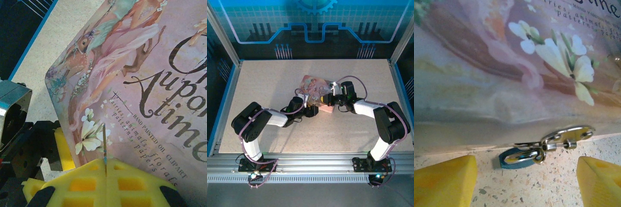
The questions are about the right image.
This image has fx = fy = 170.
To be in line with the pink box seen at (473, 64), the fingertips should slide 12mm to the left.
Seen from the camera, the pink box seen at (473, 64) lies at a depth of 38mm.
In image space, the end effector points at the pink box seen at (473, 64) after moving up.
